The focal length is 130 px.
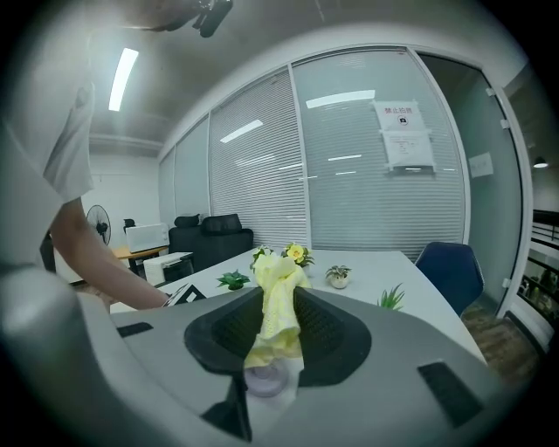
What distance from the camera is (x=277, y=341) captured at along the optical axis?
0.277 ft

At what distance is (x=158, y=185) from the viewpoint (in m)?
2.333

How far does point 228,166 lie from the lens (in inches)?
47.98

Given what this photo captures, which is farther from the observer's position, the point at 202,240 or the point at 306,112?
the point at 202,240

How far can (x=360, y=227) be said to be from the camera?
29.43 inches

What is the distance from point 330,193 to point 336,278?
0.582 m

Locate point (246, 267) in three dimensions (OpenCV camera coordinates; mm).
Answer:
(-158, 235, 649)

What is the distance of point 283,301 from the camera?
0.099 m

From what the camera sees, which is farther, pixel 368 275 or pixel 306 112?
pixel 306 112

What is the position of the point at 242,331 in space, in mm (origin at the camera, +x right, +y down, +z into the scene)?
(-24, 74, 72)

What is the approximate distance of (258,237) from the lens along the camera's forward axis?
3.673ft

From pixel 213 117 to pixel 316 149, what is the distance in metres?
1.449

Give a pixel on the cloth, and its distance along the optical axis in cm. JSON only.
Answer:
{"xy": [278, 308], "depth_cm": 9.6}

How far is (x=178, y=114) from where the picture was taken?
1675 mm

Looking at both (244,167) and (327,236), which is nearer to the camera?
(327,236)

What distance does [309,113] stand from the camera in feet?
2.623

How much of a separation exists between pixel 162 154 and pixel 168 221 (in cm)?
151.7

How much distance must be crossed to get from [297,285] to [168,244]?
1.701m
